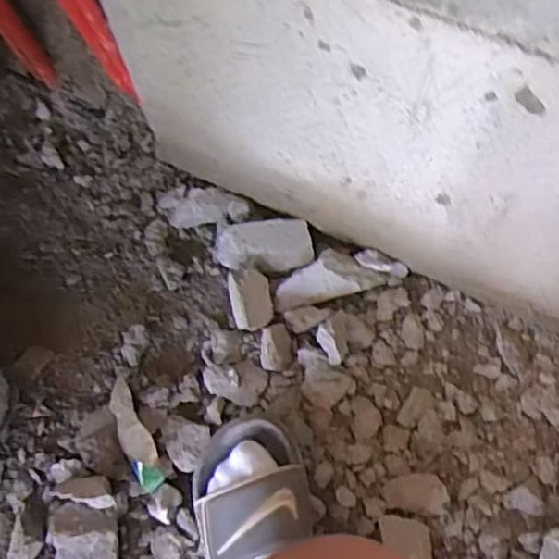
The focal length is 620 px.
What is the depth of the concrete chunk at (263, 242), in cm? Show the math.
Edge pixels: (213, 249), (314, 249)
True size ≈ 11.5 cm
Apparent size = 314 − 213 = 101 px
Distance from the camera = focal length × true size / apparent size = 620 × 11.5 / 101 = 70.6 cm
